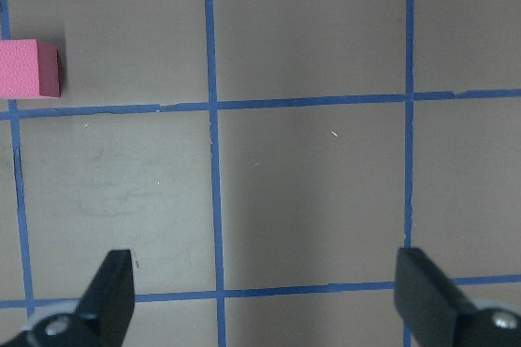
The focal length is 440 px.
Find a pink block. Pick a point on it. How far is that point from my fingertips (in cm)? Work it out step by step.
Where the fingertips would meet: at (263, 256), depth ≈ 15.9 cm
Pink block: at (20, 69), depth ≈ 46.2 cm
Ahead = object depth - fingertip depth = 46.2 - 15.9 = 30.3 cm
Right of the fingertips ≈ -23.6 cm
Down from the fingertips ≈ -12.3 cm
Straight-line distance = √(ahead² + right² + down²) = √(30.3² + (-23.6)² + (-12.3)²) = 40.3 cm
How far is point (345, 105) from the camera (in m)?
0.53
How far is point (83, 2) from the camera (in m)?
0.51
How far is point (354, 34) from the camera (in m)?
0.52
